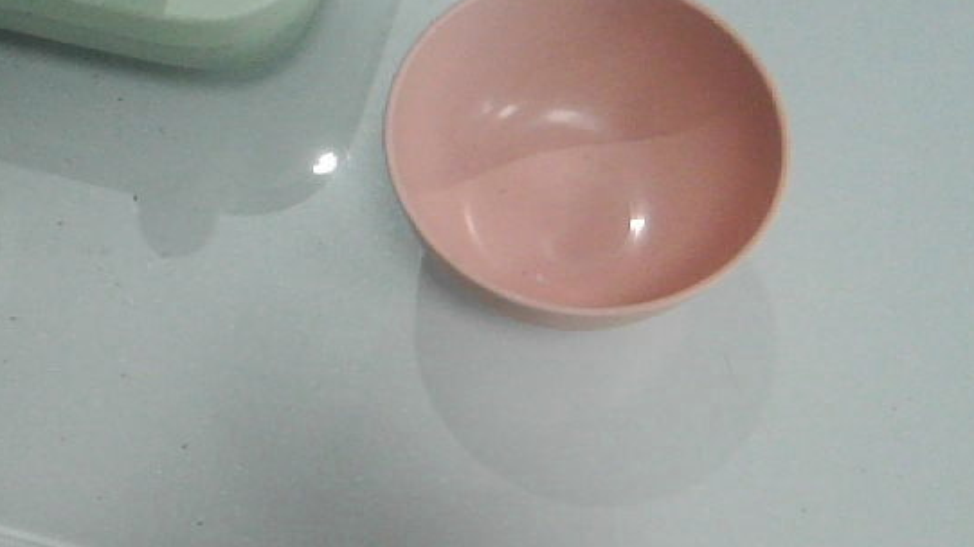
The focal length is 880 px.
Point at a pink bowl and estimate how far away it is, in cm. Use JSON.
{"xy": [587, 134], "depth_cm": 35.2}
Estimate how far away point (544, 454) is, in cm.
32.5
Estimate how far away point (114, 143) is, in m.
0.365
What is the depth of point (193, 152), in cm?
36.5
